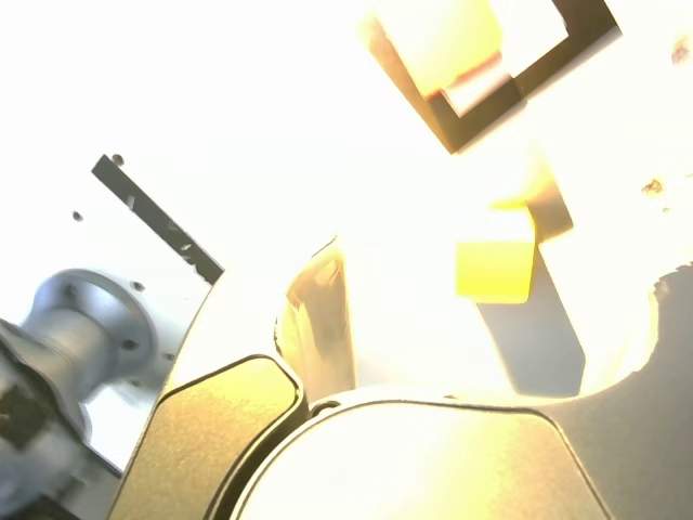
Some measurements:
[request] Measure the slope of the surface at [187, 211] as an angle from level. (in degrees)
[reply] 0
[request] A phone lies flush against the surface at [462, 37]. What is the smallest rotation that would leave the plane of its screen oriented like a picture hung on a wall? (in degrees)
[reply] 89
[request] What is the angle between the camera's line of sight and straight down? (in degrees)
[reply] 30
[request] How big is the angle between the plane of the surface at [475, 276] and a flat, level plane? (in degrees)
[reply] 8
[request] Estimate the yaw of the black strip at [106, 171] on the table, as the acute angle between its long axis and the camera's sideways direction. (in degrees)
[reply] 46
